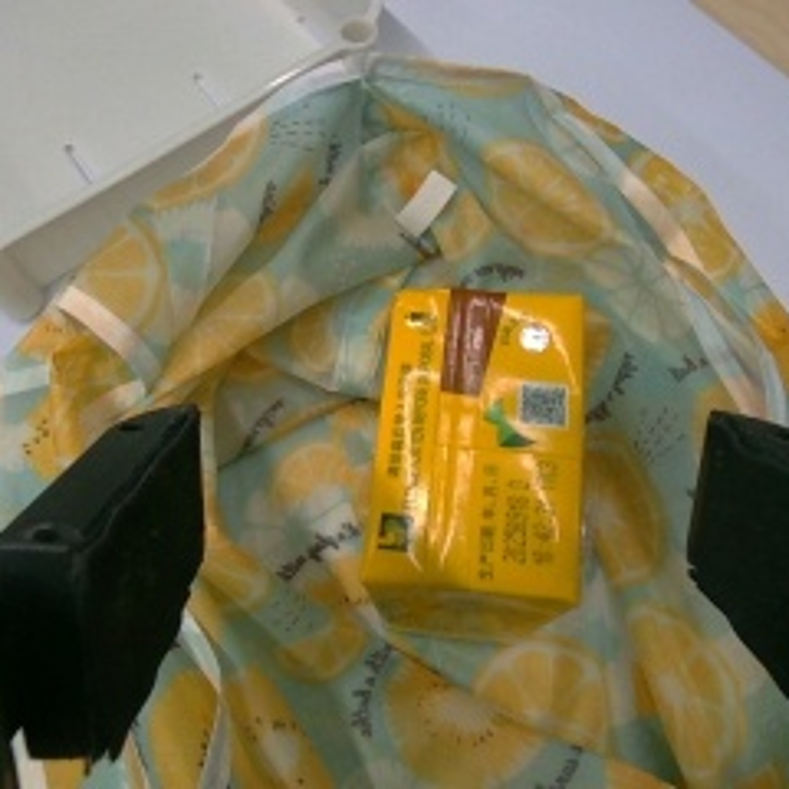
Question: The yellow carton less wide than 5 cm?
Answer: Yes

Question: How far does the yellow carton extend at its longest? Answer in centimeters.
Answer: 6.2 cm

